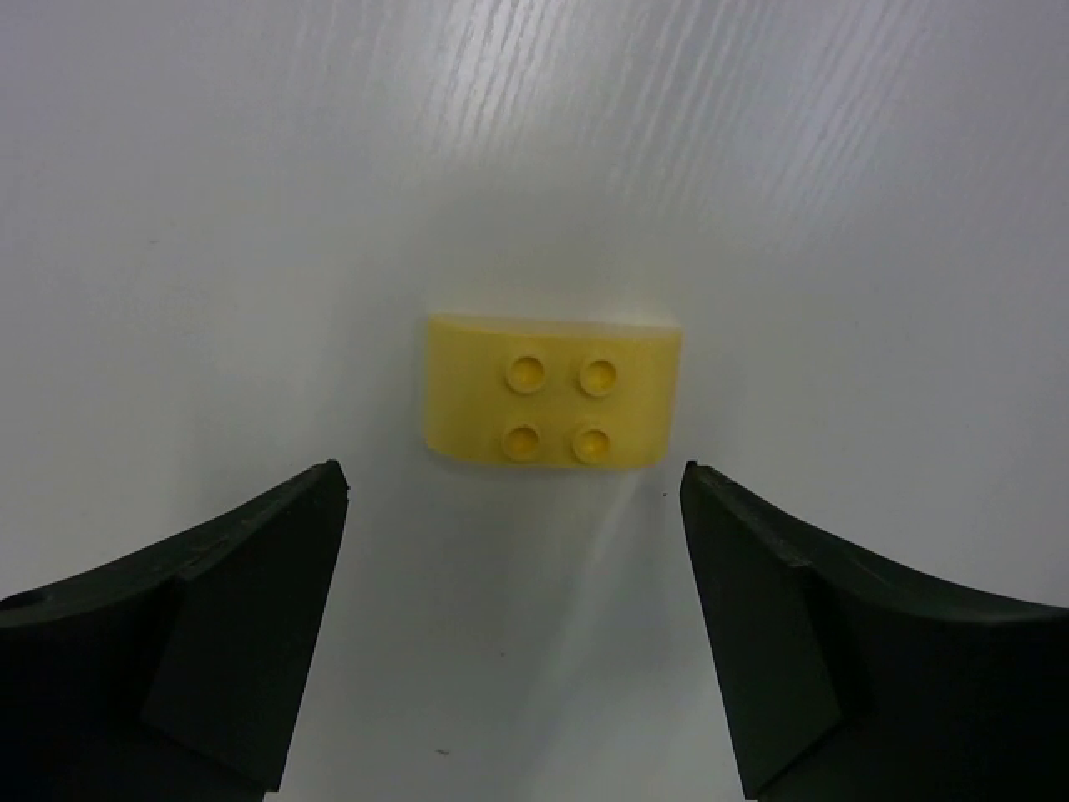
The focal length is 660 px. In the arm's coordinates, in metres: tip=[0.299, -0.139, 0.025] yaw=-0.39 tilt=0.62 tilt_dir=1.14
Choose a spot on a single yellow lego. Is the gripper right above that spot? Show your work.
Single yellow lego: pixel (552, 393)
Where the gripper would land: (511, 476)
Gap right in the image ≈ 0.010 m
Gap up in the image ≈ 0.020 m
Image right, in the arm's axes = (cos(yaw), sin(yaw)) = (cos(-0.39), sin(-0.39)) = (0.925, -0.380)
Image up, in the arm's axes = (-sin(yaw), cos(yaw)) = (0.380, 0.925)
Move = gap right * image right + gap up * image up = 0.010 * (0.925, -0.380) + 0.020 * (0.380, 0.925) = (0.017, 0.015) m
Target = tip + move = (0.299, -0.139) + (0.017, 0.015) = (0.316, -0.124) m
Length of the move = sqrt(0.017^2 + 0.015^2) = 0.023 m
Lined up (within 0.02 m)? 0.023 >= 0.02, so no
